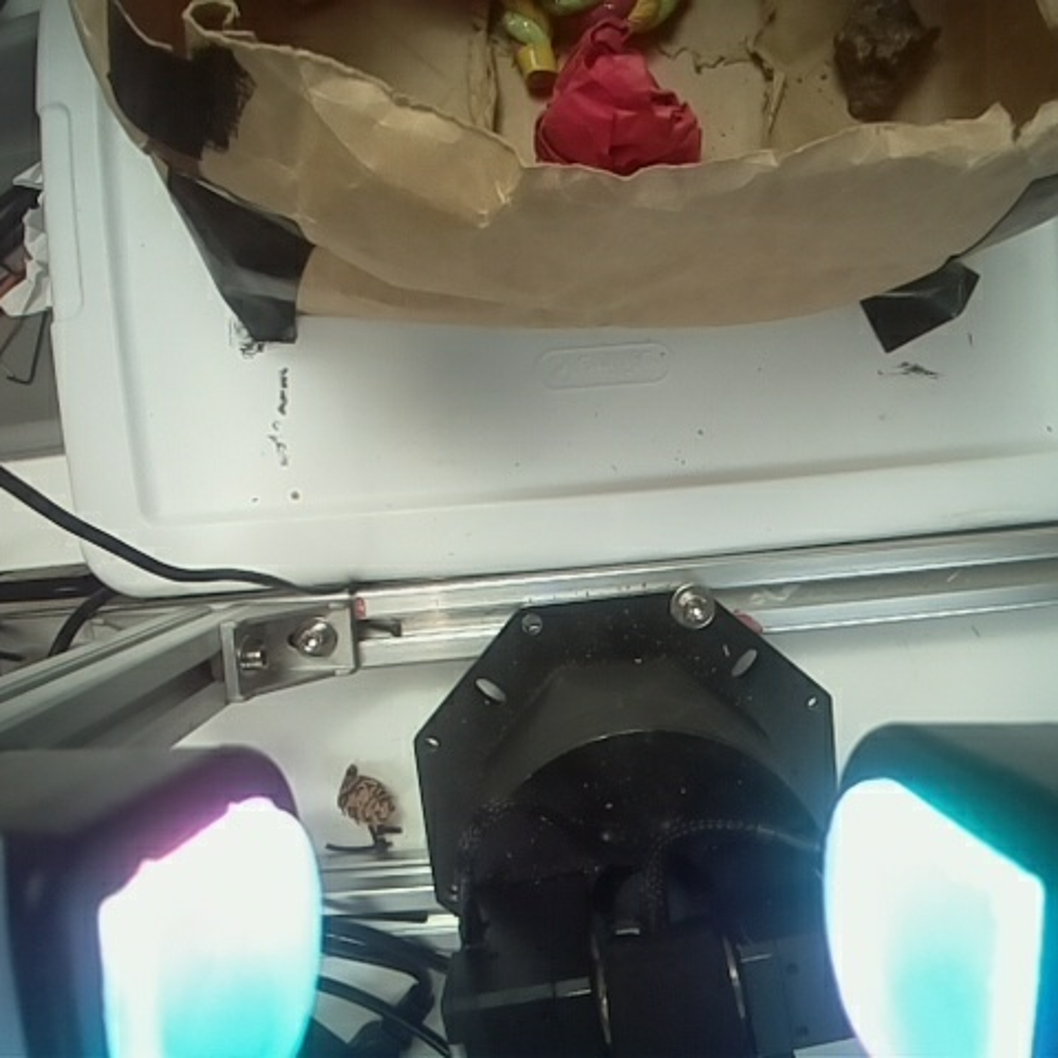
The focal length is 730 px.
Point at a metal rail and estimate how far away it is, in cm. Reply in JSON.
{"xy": [977, 574], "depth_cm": 27.5}
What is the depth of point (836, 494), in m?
0.277
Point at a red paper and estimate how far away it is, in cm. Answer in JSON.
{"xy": [618, 111], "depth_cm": 22.7}
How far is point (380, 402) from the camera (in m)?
0.288
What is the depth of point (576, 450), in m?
0.283
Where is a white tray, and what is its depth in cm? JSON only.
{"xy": [644, 441], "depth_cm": 28.2}
